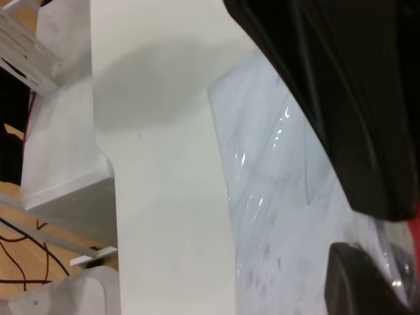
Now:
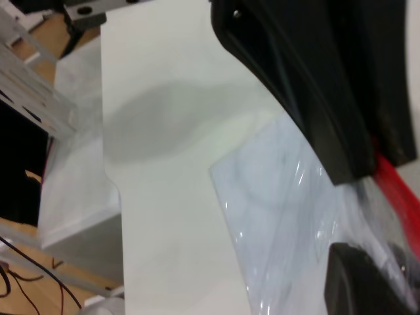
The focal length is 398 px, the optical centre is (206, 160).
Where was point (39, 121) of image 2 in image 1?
[22, 76]
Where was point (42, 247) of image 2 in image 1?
[26, 209]
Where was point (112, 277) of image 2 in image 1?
[99, 239]
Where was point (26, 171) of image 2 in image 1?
[6, 126]
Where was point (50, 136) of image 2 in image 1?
[32, 91]
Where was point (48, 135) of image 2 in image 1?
[30, 90]
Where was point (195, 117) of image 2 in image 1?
[200, 86]
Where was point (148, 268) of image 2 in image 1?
[146, 256]
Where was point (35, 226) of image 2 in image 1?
[18, 185]
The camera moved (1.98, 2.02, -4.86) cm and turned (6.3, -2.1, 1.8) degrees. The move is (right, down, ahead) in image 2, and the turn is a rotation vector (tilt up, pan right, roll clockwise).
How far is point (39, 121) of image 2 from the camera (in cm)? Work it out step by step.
Same point in image 1: (22, 76)
Lens distortion: small
Corrected for the turn = (22, 76) rotated by (-6.3, 2.1, -1.8) degrees = (40, 127)
Shift in y = 127 − 121 = 6 px, too small to triangulate
Estimated depth ≈ 118.3 cm
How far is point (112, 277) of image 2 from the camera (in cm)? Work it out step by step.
Same point in image 1: (99, 239)
Lens distortion: small
Corrected for the turn = (99, 239) rotated by (-6.3, 2.1, -1.8) degrees = (115, 288)
Shift in y = 288 − 277 = 11 px
Pixels from centre = 288 − 160 = 128 px
Depth = (focal length × move down − pixels from centre × move ahead) ÷ shift = (398 × 2.02 − 128 × (-4.86)) ÷ 11 = (803.96 − (-622.08)) ÷ 11 = 1426.04 ÷ 11 = 129.6 cm
